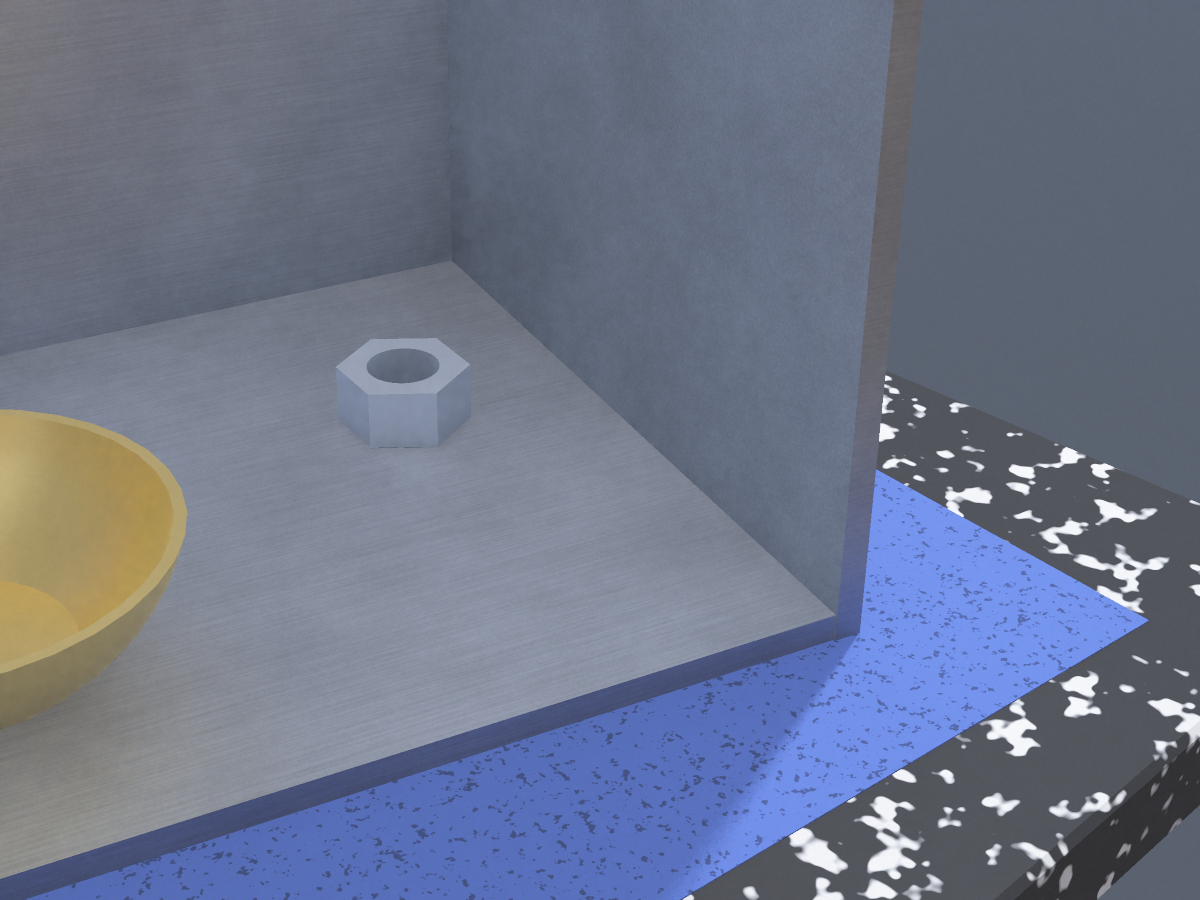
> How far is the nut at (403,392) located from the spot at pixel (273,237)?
4.0 inches
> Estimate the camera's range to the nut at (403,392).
22.1 inches
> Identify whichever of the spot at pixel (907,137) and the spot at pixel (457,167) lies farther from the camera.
The spot at pixel (457,167)
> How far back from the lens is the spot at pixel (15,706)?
17.0 inches
